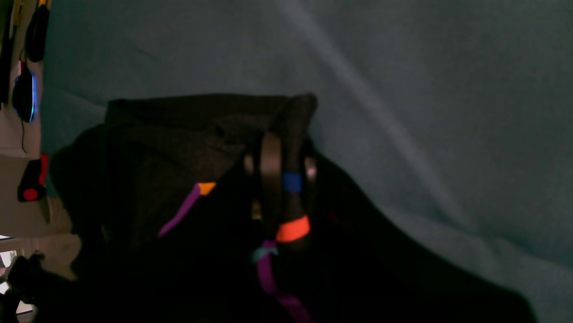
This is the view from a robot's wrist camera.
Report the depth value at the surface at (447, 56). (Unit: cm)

I'd say 11.1 centimeters.

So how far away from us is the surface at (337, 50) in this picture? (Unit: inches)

Approximately 5.4 inches.

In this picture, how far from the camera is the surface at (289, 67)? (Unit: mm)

154 millimeters.

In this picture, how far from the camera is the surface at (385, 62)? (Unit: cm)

That's 12.5 centimeters.

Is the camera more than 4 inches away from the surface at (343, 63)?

Yes

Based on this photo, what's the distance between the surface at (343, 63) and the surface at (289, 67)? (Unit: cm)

Estimated: 3.5 centimeters.

